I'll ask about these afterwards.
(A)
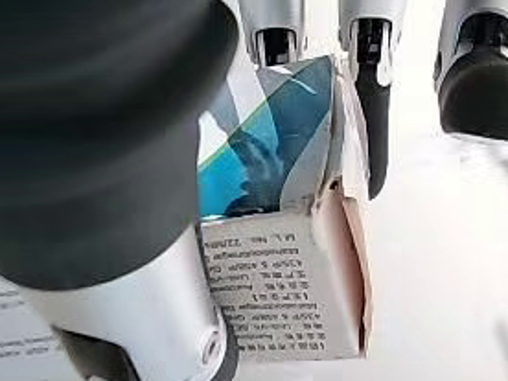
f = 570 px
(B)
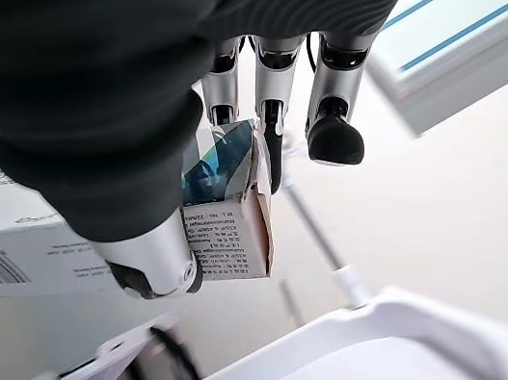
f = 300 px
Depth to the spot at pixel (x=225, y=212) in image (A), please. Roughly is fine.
81 millimeters.
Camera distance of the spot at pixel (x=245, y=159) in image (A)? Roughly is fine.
86 millimeters.
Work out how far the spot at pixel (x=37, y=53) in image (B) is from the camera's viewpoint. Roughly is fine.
34 millimeters.
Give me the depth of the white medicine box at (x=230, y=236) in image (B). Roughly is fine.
79 millimeters.
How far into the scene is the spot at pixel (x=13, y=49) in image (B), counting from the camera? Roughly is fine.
33 millimeters.
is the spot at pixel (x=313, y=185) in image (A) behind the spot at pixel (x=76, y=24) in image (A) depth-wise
Yes.
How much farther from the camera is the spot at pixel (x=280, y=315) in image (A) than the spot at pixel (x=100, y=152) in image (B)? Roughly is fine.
46 millimeters.
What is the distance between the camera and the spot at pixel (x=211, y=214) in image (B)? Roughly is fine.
75 millimeters.
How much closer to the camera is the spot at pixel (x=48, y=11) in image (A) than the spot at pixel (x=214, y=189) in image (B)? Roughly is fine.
38 millimeters.
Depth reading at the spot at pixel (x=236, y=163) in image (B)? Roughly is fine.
83 millimeters.
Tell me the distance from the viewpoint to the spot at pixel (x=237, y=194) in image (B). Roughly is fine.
74 millimeters.
